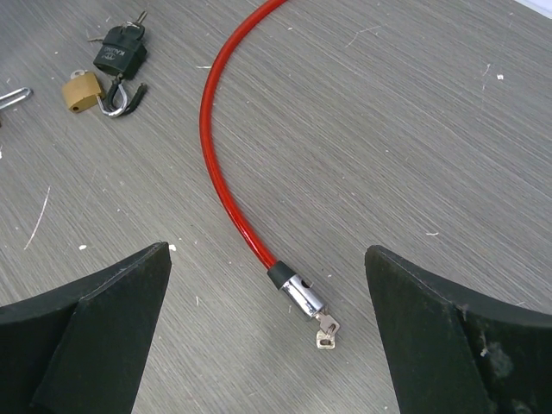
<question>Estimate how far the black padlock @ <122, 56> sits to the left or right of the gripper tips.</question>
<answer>19.1 cm left</answer>
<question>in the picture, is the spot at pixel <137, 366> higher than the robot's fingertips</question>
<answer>no</answer>
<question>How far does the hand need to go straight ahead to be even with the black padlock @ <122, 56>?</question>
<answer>34.8 cm</answer>
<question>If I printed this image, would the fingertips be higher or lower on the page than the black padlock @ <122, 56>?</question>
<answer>lower</answer>
